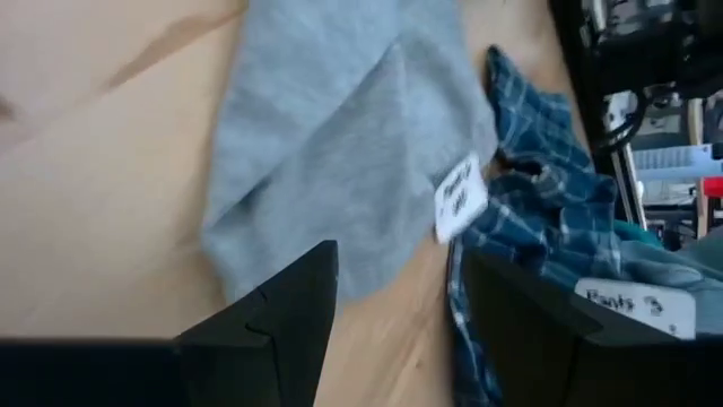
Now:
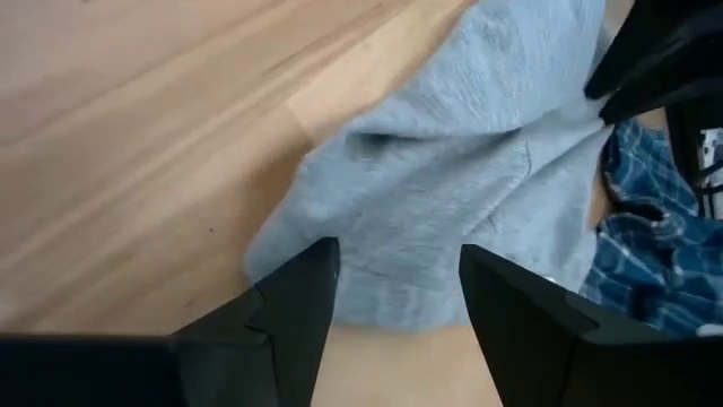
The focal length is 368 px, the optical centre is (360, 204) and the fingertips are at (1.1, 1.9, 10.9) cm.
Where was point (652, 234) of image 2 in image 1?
[536, 192]
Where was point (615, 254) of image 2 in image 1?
[494, 214]
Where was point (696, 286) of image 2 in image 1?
[579, 243]
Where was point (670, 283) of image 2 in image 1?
[554, 242]
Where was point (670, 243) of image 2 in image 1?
[554, 201]
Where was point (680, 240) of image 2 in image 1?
[563, 196]
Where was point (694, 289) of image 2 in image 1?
[576, 247]
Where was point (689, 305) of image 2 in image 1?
[567, 262]
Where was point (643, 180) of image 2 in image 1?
[529, 136]
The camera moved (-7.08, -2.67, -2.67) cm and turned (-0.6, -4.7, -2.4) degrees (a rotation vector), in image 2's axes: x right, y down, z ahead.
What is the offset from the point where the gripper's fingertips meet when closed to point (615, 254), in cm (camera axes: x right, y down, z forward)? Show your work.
Same point in image 1: (494, 214)
Lens distortion: small
With the camera's turn undone = (494, 214) rotated by (0.6, 4.7, 2.4) degrees = (529, 217)
Parallax in x = 529 − 615 = -86 px
Pixels from centre = 529 − 360 = 169 px
Depth = (focal length × move right − pixels from centre × move ahead) / parallax = (368 × (-7.08) − 169 × (-2.67)) / (-86) = (-2605.44 − (-451.23)) / (-86) = -2154.21 / (-86) = 25.0 cm
Right of the camera ≈ 17.5 cm
Down from the camera ≈ 3.5 cm
Offset = (right, down, depth) − fingertips = (17.5, 3.5, 25.0) − (1.1, 1.9, 10.9) = (16.4, 1.6, 14.1) cm
Between the fingers? no
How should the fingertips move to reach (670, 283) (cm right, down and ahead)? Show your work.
Same point in image 1: (554, 242)
Lens distortion: small
With the camera's turn undone = (554, 242) rotated by (0.6, 4.7, 2.4) degrees = (592, 249)
Parallax in x = 592 − 670 = -78 px
Pixels from centre = 592 − 360 = 232 px
Depth = (focal length × move right − pixels from centre × move ahead) / parallax = (368 × (-7.08) − 232 × (-2.67)) / (-78) = (-2605.44 − (-619.44)) / (-78) = -1986 / (-78) = 25.5 cm
Right of the camera ≈ 21.8 cm
Down from the camera ≈ 5.6 cm
Offset = (right, down, depth) − fingertips = (21.8, 5.6, 25.5) − (1.1, 1.9, 10.9) = (20.7, 3.7, 14.6) cm
Between the fingers? no
